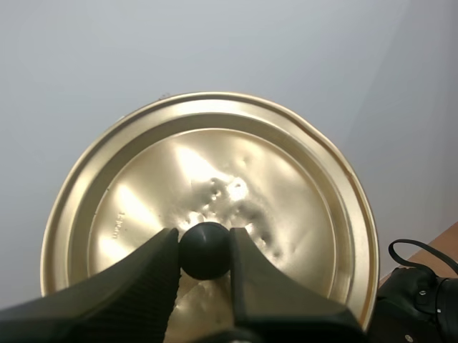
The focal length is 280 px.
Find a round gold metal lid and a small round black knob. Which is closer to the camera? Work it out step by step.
Round gold metal lid: pixel (227, 158), depth ~ 15.8 cm
Small round black knob: pixel (204, 244), depth ~ 12.1 cm
Compare the depths: 12.1 < 15.8
Closer: small round black knob
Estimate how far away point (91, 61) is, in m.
0.35
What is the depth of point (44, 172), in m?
0.36
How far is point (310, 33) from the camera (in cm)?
44.7
